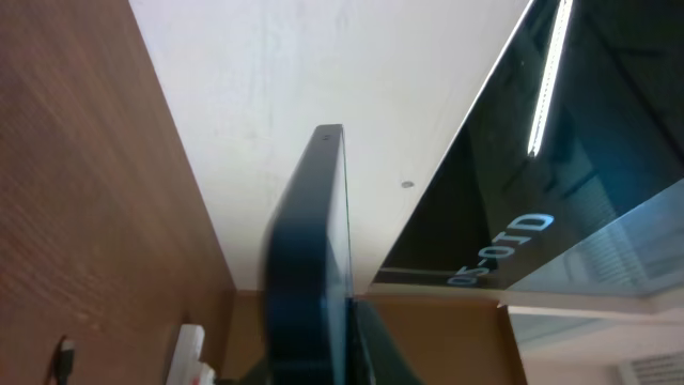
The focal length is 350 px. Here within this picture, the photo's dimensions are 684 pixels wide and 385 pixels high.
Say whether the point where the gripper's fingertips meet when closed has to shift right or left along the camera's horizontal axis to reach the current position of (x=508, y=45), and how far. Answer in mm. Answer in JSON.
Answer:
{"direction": "right", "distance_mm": 193}

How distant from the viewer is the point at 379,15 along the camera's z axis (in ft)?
1.11

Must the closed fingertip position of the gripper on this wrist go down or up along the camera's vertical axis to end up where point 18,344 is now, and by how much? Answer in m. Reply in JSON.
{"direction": "down", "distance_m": 0.065}

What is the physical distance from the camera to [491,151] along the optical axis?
576 millimetres

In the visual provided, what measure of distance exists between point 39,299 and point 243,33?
285mm

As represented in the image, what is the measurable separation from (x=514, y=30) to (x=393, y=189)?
288 millimetres

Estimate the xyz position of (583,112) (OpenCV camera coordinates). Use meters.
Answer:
(0.357, -0.120, 0.509)

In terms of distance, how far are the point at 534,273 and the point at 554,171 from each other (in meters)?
0.49

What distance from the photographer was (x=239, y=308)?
0.92 m

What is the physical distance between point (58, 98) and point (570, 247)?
3.309ft

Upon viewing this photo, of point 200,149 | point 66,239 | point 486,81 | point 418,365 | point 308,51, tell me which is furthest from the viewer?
point 418,365

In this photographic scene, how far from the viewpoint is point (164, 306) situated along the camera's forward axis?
460 millimetres

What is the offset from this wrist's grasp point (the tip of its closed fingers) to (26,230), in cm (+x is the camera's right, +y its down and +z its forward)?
(-20.7, -1.0, 13.0)

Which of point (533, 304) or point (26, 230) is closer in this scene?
point (26, 230)

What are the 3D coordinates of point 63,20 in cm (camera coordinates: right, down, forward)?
(-19.9, -12.3, 24.5)

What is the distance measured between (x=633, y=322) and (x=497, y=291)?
70.1 centimetres

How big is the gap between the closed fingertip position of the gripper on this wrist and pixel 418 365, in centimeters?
91.9

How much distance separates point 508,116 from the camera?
51.1 centimetres

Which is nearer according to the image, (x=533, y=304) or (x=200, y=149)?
(x=200, y=149)

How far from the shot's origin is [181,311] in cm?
52.6

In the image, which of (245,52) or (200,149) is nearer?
(245,52)

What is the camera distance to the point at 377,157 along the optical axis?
0.51 meters

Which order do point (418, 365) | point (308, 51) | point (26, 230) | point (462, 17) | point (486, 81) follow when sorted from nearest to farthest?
point (26, 230), point (462, 17), point (308, 51), point (486, 81), point (418, 365)

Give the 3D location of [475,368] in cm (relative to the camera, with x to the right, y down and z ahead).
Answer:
(35.0, 46.0, 90.8)

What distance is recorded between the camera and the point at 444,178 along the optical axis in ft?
2.09

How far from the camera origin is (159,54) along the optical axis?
1.216 ft

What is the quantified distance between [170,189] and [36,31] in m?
0.25
